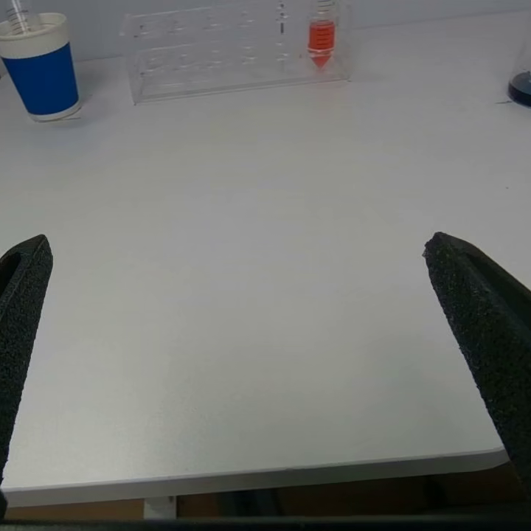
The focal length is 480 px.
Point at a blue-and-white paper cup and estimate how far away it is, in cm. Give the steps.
Pixel: (35, 52)
Edges: (29, 32), (49, 120)
Size in the image = √((49 − 29)² + (120 − 32)²) = 90 px
Real size ≈ 9.0 cm
Depth = focal length × real size ÷ size in the image = 480 × 9.0 ÷ 90 = 48.0 cm
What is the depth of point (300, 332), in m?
0.264
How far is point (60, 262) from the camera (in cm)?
33.3
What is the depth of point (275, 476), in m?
0.210
